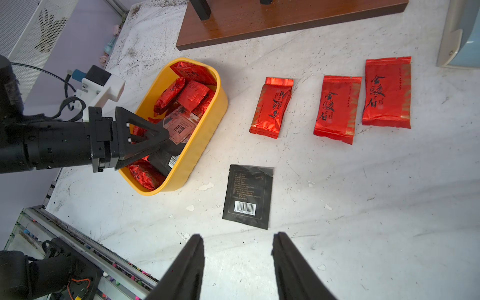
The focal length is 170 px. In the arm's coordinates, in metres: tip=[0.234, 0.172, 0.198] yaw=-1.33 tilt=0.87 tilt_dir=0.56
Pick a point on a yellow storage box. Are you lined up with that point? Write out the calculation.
Yellow storage box: at (175, 180)
Going straight down, the gripper lands at: (281, 224)
Offset right in the image ~ -0.170 m
Offset up in the image ~ 0.063 m
Image right, in the arm's axes = (cos(yaw), sin(yaw)) = (cos(-1.33), sin(-1.33)) = (0.238, -0.971)
Image up, in the arm's axes = (-sin(yaw), cos(yaw)) = (0.971, 0.238)
Move = offset right * image right + offset up * image up = -0.170 * (0.238, -0.971) + 0.063 * (0.971, 0.238) = (0.021, 0.180) m
Target = tip + move = (0.234, 0.172) + (0.021, 0.180) = (0.255, 0.352) m
Length of the move = sqrt(0.021**2 + 0.180**2) = 0.181 m
Lined up (within 0.02 m)? 0.181 >= 0.02, so no
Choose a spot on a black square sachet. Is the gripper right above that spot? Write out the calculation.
Black square sachet: at (250, 180)
Going straight down, the gripper lands at: (281, 224)
Offset right in the image ~ -0.043 m
Offset up in the image ~ 0.062 m
Image right, in the arm's axes = (cos(yaw), sin(yaw)) = (cos(-1.33), sin(-1.33)) = (0.238, -0.971)
Image up, in the arm's axes = (-sin(yaw), cos(yaw)) = (0.971, 0.238)
Move = offset right * image right + offset up * image up = -0.043 * (0.238, -0.971) + 0.062 * (0.971, 0.238) = (0.050, 0.057) m
Target = tip + move = (0.234, 0.172) + (0.050, 0.057) = (0.284, 0.229) m
Length of the move = sqrt(0.050**2 + 0.057**2) = 0.076 m
Lined up (within 0.02 m)? 0.076 >= 0.02, so no
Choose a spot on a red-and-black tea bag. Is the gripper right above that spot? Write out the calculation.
Red-and-black tea bag: at (387, 72)
Going straight down, the gripper lands at: (281, 224)
Offset right in the image ~ 0.175 m
Offset up in the image ~ 0.199 m
Image right, in the arm's axes = (cos(yaw), sin(yaw)) = (cos(-1.33), sin(-1.33)) = (0.238, -0.971)
Image up, in the arm's axes = (-sin(yaw), cos(yaw)) = (0.971, 0.238)
Move = offset right * image right + offset up * image up = 0.175 * (0.238, -0.971) + 0.199 * (0.971, 0.238) = (0.235, -0.123) m
Target = tip + move = (0.234, 0.172) + (0.235, -0.123) = (0.469, 0.049) m
Length of the move = sqrt(0.235**2 + (-0.123)**2) = 0.265 m
Lined up (within 0.02 m)? 0.265 >= 0.02, so no
